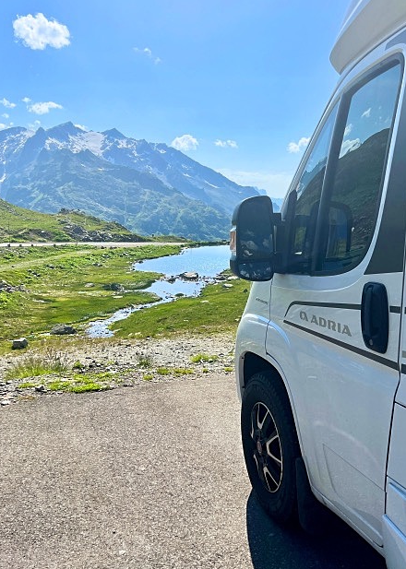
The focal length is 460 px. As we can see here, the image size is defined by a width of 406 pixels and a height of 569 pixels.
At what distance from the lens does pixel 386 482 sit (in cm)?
226

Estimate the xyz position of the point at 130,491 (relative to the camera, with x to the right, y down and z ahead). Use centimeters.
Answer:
(-78, 223, 501)

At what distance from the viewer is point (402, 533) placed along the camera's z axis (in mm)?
2107

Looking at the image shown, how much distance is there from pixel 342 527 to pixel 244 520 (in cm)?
89

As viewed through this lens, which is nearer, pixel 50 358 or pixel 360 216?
pixel 360 216

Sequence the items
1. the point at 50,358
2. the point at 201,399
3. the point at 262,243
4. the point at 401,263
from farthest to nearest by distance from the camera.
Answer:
the point at 50,358
the point at 201,399
the point at 262,243
the point at 401,263

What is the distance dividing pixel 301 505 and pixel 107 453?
126 inches

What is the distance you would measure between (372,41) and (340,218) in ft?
3.63

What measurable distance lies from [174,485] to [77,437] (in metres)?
2.21

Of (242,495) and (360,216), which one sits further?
(242,495)

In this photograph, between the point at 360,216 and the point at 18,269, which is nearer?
the point at 360,216

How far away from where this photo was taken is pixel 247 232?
3.36 metres

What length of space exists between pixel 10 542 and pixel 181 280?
56.9 metres

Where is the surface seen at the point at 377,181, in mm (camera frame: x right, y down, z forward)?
(1001, -592, 2616)

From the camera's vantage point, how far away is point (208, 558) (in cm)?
378

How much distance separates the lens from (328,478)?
301 centimetres

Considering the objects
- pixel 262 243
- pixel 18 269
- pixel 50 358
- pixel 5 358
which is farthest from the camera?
pixel 18 269

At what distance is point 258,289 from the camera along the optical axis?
14.1ft

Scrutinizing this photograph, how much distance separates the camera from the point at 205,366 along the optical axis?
12.1 metres

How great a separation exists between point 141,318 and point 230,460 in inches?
1028

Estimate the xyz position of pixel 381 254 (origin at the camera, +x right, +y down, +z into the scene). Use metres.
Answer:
(0.92, -0.15, 2.36)

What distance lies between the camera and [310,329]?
314cm

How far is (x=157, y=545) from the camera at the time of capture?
13.1 feet
